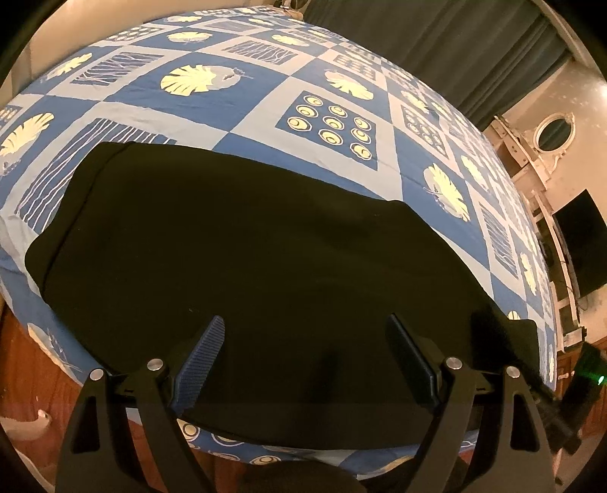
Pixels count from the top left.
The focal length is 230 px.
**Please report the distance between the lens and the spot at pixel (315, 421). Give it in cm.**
It's about 12.0 cm away.

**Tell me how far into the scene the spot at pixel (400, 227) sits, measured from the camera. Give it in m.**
0.220 m.

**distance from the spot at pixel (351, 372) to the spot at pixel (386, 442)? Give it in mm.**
Approximately 72 mm.

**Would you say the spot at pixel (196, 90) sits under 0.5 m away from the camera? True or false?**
true

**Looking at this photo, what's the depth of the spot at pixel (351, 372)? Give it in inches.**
That's 5.5 in.

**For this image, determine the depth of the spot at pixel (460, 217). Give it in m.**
Estimated at 0.339 m.

